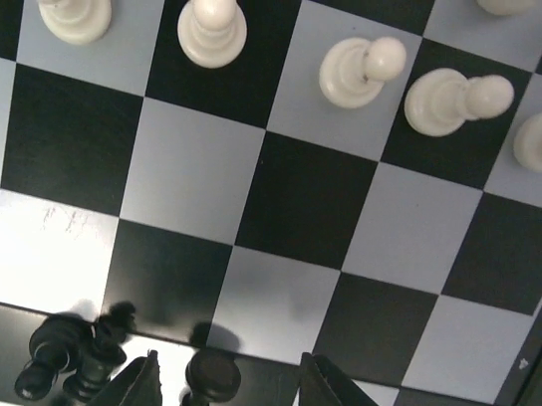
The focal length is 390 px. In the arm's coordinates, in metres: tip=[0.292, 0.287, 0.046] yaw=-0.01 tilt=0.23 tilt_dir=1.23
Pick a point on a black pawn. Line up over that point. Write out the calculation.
Black pawn: pixel (208, 380)
Going straight down, the gripper lands at: (225, 339)
Error right in the picture ≈ -0.005 m
Error up in the picture ≈ -0.007 m
Picture right, in the arm's axes = (cos(yaw), sin(yaw)) = (cos(-0.01), sin(-0.01)) = (1.000, -0.010)
Picture up, in the arm's axes = (-sin(yaw), cos(yaw)) = (0.010, 1.000)
Move = error right * picture right + error up * picture up = -0.005 * (1.000, -0.010) + (-0.007) * (0.010, 1.000) = (-0.005, -0.007) m
Target = tip + move = (0.292, 0.287) + (-0.005, -0.007) = (0.287, 0.280) m
Length of the move = sqrt((-0.005)^2 + (-0.007)^2) = 0.009 m
Lined up before moving (within 0.02 m)? 0.009 < 0.02, so yes
